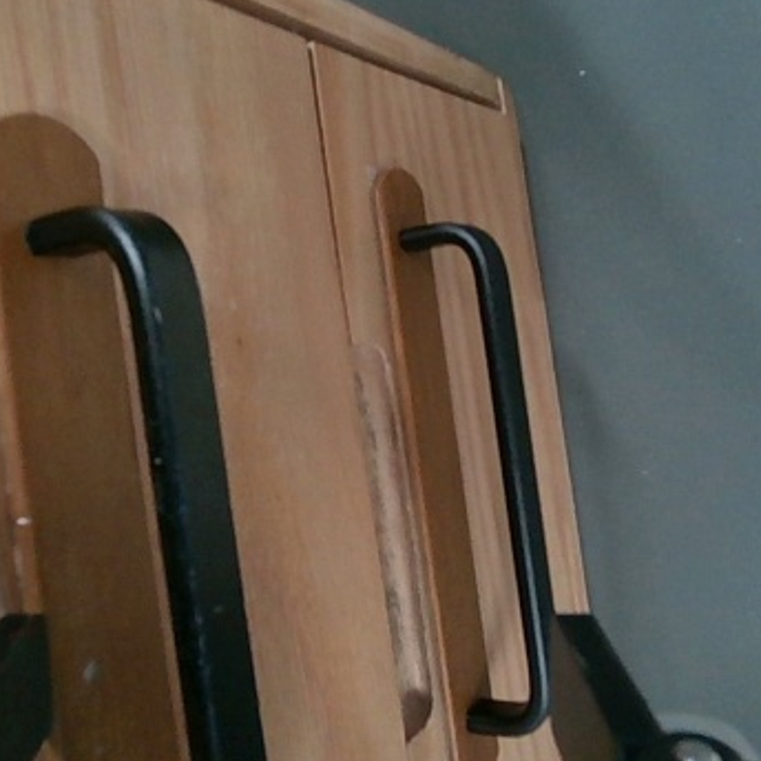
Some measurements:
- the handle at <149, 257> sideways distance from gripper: Left 2.5 centimeters.
